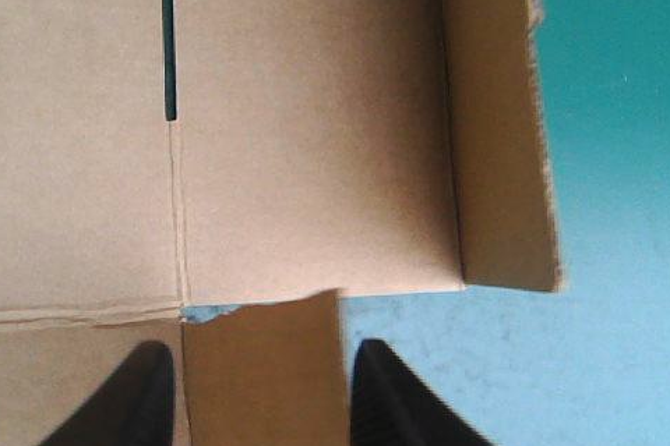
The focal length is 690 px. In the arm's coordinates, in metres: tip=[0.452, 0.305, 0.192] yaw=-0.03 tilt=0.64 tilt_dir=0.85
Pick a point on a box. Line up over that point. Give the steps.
Box: at (18, 220)
Where the gripper would land: (113, 342)
Gap right in the image: about -0.029 m
Gap up in the image: about 0.036 m
Image right, in the arm's axes = (cos(yaw), sin(yaw)) = (cos(-0.03), sin(-0.03)) = (1.000, -0.030)
Image up, in the arm's axes = (-sin(yaw), cos(yaw)) = (0.030, 1.000)
Move = gap right * image right + gap up * image up = -0.029 * (1.000, -0.030) + 0.036 * (0.030, 1.000) = (-0.028, 0.037) m
Target = tip + move = (0.452, 0.305) + (-0.028, 0.037) = (0.424, 0.342) m
Length of the move = sqrt((-0.028)^2 + 0.037^2) = 0.046 m
Already lined up (within 0.02 m)? 0.046 >= 0.02, so no
